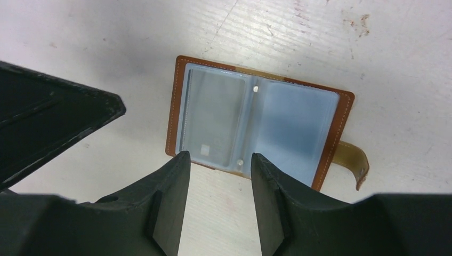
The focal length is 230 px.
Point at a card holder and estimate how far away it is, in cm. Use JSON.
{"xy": [245, 112], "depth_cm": 20.8}
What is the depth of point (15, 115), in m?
0.106
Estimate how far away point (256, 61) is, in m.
0.202
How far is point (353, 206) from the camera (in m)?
0.040
